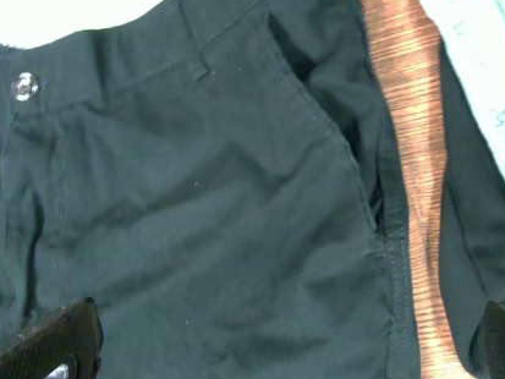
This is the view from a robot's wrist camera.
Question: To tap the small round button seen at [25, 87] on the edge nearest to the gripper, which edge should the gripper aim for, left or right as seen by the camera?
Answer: right

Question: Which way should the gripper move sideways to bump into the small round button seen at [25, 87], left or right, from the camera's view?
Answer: left

